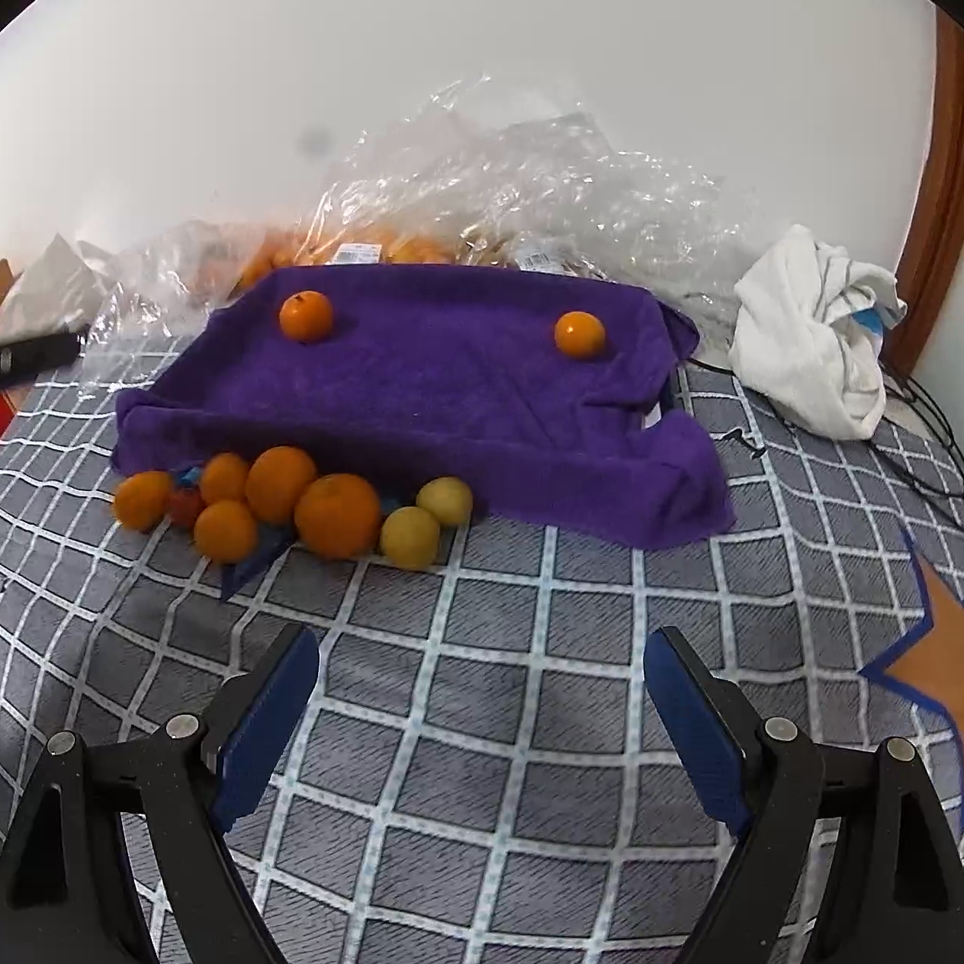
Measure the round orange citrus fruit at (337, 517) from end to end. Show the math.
Physical size ≈ 3.9 cm
Opposite edges: (334, 474), (340, 558)
Size in pixels = √((340 − 334)² + (558 − 474)²) = 84 px
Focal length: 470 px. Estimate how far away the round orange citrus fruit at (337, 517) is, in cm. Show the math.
Distance = focal length × physical size ÷ size in pixels = 470 × 3.9 ÷ 84 = 21.8 cm
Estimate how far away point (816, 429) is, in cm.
26.2
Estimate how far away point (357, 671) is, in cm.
17.9
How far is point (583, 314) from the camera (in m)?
0.298
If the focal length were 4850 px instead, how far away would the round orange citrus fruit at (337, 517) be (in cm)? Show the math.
Distance = focal length × physical size ÷ size in pixels = 4850 × 3.9 ÷ 84 = 225.2 cm
